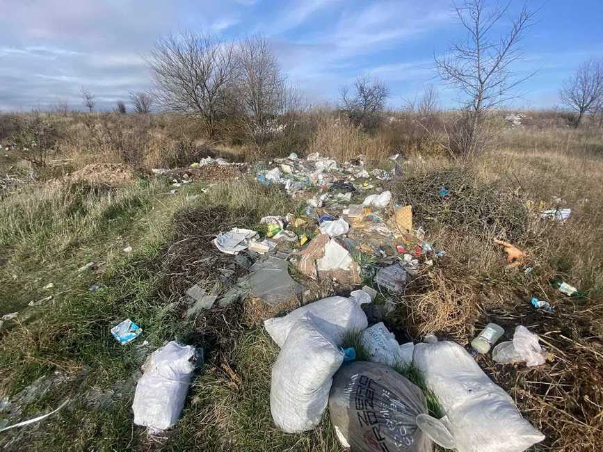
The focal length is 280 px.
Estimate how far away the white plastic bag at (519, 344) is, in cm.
165.4
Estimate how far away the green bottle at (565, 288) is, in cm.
225.6
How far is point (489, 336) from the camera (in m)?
1.830
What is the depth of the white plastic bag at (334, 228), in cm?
309.4
